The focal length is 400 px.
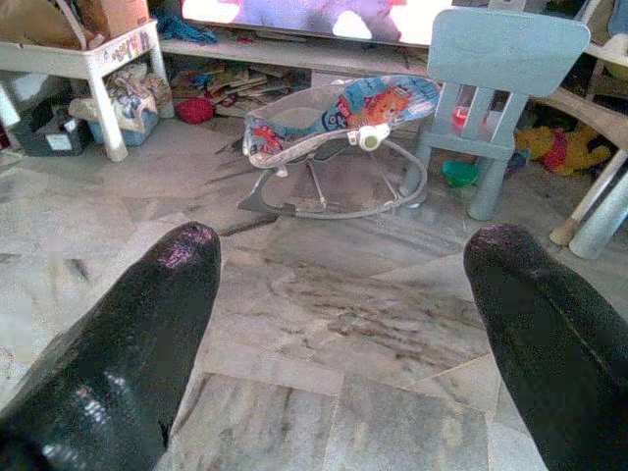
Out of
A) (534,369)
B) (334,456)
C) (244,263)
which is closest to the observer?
(534,369)

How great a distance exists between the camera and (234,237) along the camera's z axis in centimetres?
122.7

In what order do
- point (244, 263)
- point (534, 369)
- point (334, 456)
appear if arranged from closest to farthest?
point (534, 369)
point (334, 456)
point (244, 263)

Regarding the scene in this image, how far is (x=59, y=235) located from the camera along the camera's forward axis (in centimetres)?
121.0

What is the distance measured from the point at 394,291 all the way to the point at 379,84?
2.462 feet

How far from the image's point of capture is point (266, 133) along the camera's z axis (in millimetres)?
1344

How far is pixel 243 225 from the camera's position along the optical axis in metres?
1.273

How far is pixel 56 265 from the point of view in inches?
43.91

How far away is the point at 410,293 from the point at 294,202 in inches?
19.75

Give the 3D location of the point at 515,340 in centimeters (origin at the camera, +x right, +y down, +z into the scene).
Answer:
(4.2, 2.2, 8.2)

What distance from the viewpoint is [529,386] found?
7.7 cm

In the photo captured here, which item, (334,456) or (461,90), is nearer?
(334,456)

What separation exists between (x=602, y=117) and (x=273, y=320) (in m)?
1.152

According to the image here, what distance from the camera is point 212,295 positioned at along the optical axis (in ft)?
0.302

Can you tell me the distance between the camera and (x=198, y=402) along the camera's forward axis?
84.4cm

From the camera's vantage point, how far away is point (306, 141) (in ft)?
3.842

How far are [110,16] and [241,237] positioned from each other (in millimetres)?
908

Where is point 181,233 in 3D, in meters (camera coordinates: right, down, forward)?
(-0.031, 0.000, 0.095)

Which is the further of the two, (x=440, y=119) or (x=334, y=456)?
(x=440, y=119)

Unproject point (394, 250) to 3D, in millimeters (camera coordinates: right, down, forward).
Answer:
(246, 57, 1213)

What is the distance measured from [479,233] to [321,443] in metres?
0.811

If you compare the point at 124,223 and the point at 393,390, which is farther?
the point at 124,223

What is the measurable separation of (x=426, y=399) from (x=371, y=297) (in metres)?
0.290
